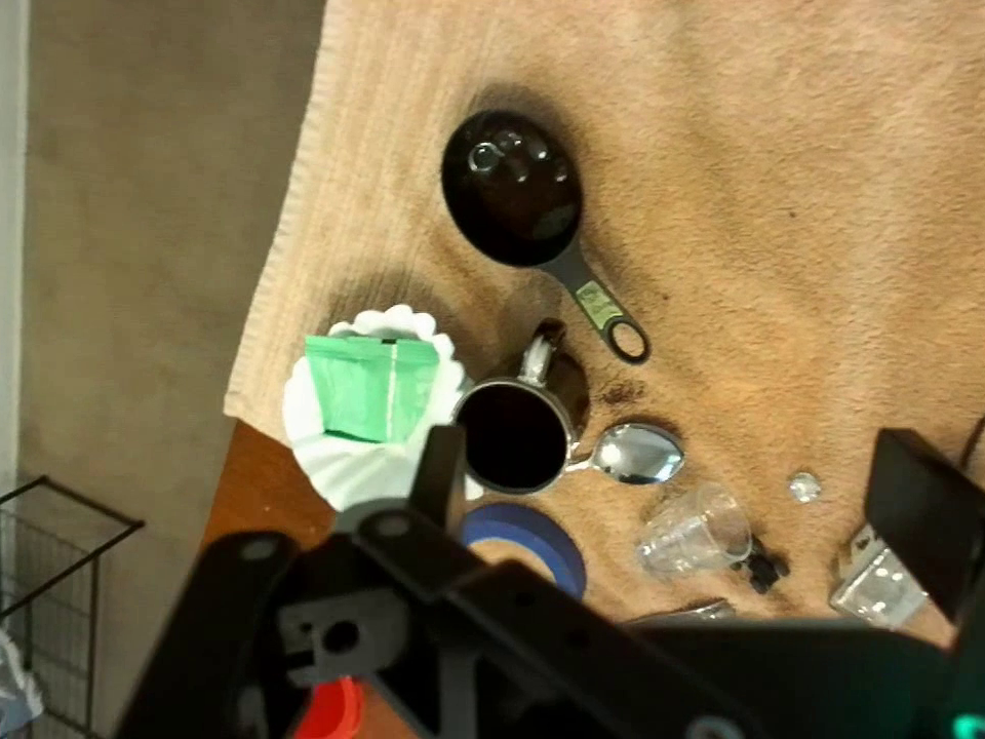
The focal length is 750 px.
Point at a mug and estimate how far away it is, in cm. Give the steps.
Position in the image: (522, 412)
Opposite edges: (494, 376), (569, 457)
Apparent size = √((569 − 494)² + (457 − 376)²) = 110 px
Physical size ≈ 6.5 cm
Distance from the camera = focal length × physical size / apparent size = 750 × 6.5 / 110 = 44.3 cm
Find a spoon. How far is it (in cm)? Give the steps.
Position in the image: (636, 455)
Opposite edges: (621, 481), (634, 423)
Apparent size = √((634 − 621)² + (481 − 423)²) = 59 px
Physical size ≈ 3.9 cm
Distance from the camera = focal length × physical size / apparent size = 750 × 3.9 / 59 = 49.6 cm
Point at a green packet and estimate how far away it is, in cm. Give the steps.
Position in the image: (372, 373)
Opposite edges: (315, 386), (430, 393)
Apparent size = √((430 − 315)² + (393 − 386)²) = 115 px
Physical size ≈ 7.9 cm
Distance from the camera = focal length × physical size / apparent size = 750 × 7.9 / 115 = 51.5 cm
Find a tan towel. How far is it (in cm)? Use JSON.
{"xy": [878, 167], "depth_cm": 40.5}
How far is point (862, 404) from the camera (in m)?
0.445
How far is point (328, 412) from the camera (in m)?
0.527
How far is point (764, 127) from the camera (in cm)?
41.7
